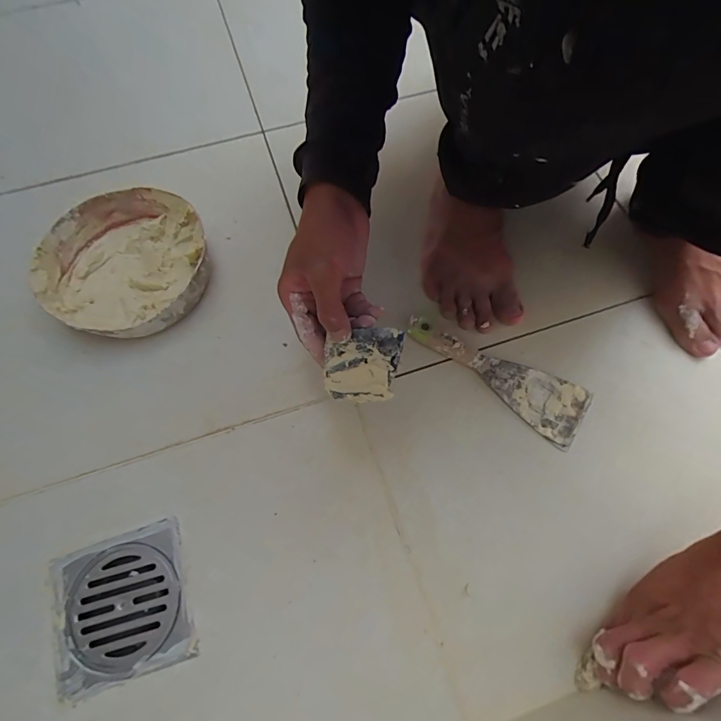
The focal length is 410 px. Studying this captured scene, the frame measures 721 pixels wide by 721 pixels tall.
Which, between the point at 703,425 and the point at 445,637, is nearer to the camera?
the point at 445,637

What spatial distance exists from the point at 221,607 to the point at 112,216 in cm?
45.8

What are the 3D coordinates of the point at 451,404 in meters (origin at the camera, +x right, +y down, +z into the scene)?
(0.096, 0.047, 0.428)

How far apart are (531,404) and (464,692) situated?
261 millimetres

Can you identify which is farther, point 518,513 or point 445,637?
point 518,513

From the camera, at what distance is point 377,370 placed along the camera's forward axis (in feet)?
1.07

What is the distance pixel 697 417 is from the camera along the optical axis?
0.42m

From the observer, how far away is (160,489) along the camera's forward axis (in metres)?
0.39

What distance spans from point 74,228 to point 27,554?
1.141 ft

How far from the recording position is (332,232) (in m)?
0.32

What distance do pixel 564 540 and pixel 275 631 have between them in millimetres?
274

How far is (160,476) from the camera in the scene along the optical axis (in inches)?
15.49

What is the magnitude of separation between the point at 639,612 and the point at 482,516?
13.2cm

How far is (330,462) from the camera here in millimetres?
407

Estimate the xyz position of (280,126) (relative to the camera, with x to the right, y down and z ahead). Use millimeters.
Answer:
(-116, -340, 587)

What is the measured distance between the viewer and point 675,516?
379 mm

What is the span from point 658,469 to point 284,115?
2.139ft

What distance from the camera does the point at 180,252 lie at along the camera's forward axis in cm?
47.3

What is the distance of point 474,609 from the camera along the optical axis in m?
0.36

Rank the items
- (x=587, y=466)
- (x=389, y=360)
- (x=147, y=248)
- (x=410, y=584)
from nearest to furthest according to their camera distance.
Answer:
(x=389, y=360), (x=410, y=584), (x=587, y=466), (x=147, y=248)

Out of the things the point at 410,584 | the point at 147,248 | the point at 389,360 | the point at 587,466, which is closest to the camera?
the point at 389,360

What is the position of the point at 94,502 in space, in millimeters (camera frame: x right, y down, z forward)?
(-253, 135, 385)
